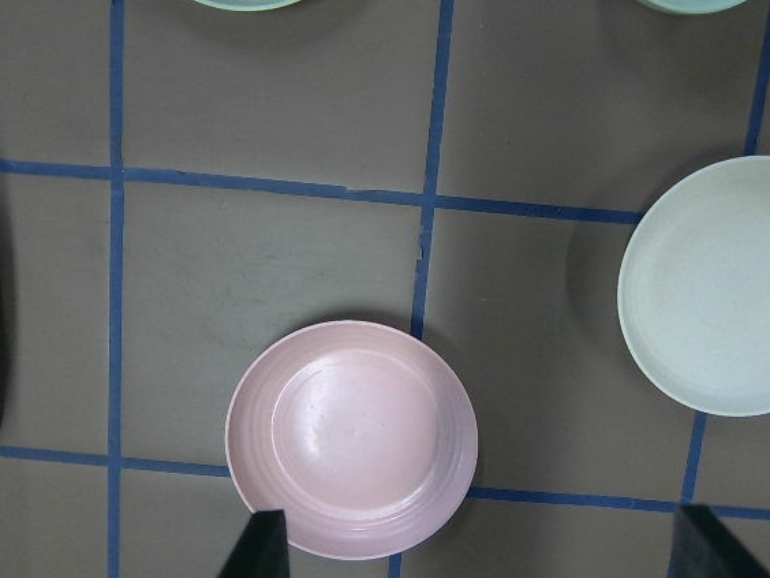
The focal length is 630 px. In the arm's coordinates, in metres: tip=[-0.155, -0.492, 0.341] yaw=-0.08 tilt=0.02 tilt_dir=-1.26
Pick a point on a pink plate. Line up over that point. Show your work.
Pink plate: pixel (351, 429)
Where the gripper would land: (442, 308)
Gap right in the image ≈ -0.076 m
Gap up in the image ≈ -0.100 m
Image right, in the arm's axes = (cos(yaw), sin(yaw)) = (cos(-0.08), sin(-0.08)) = (0.997, -0.080)
Image up, in the arm's axes = (-sin(yaw), cos(yaw)) = (0.080, 0.997)
Move = gap right × image right + gap up × image up = -0.076 × (0.997, -0.080) + (-0.100) × (0.080, 0.997) = (-0.084, -0.094) m
Target = tip + move = (-0.155, -0.492) + (-0.084, -0.094) = (-0.239, -0.586) m
Distance to move = √((-0.084)² + (-0.094)²) = 0.126 m
Lined up to begin with (within 0.02 m)? 0.126 ≥ 0.02, so no
